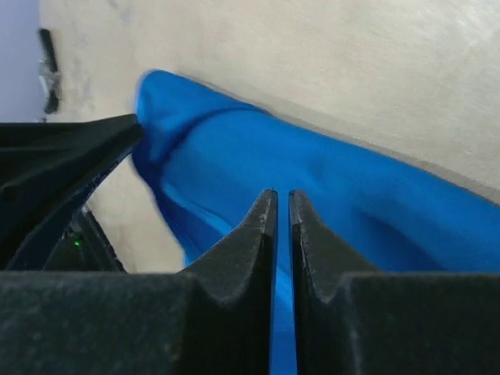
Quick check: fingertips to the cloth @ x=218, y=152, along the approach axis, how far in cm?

5.7 cm

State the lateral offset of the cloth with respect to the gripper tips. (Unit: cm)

Left 3.3 cm

